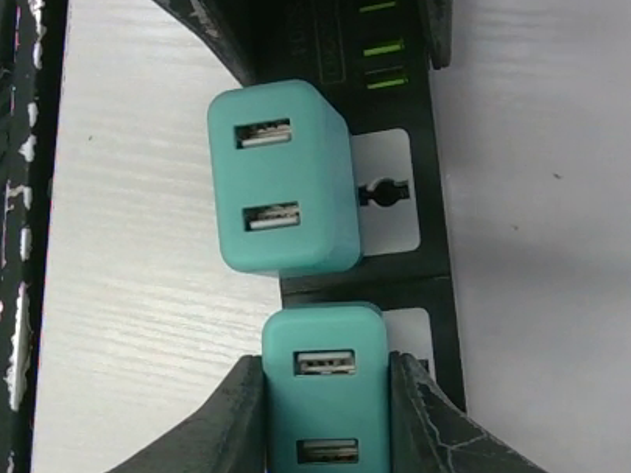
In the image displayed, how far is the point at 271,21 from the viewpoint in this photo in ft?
0.647

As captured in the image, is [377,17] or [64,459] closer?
[377,17]

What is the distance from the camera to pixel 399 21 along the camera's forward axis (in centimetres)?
19.1

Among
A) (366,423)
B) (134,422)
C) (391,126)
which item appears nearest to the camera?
(366,423)

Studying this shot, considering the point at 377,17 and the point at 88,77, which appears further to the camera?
the point at 88,77

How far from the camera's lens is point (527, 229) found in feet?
0.703

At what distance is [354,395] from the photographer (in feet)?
0.422

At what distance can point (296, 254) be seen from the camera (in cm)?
14.5

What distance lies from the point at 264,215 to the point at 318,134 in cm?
2.1

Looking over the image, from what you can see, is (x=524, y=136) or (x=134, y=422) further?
(x=134, y=422)

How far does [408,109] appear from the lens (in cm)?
18.9

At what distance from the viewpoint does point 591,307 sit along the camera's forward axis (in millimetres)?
211

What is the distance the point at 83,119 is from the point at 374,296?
126mm

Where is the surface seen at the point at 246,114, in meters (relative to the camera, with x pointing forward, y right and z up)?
(0.148, -0.015, 0.026)

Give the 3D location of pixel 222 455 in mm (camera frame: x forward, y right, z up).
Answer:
(87, -12, -29)

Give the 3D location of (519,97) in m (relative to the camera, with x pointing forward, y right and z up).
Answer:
(0.215, 0.065, 0.044)

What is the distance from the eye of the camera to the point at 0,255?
0.248m

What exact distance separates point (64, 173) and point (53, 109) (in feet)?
0.075

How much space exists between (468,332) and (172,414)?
0.352 feet

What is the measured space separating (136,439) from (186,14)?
149 mm

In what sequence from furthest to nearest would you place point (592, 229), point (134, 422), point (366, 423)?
point (134, 422) → point (592, 229) → point (366, 423)

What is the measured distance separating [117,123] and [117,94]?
0.010m

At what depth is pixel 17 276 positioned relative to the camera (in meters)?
0.246
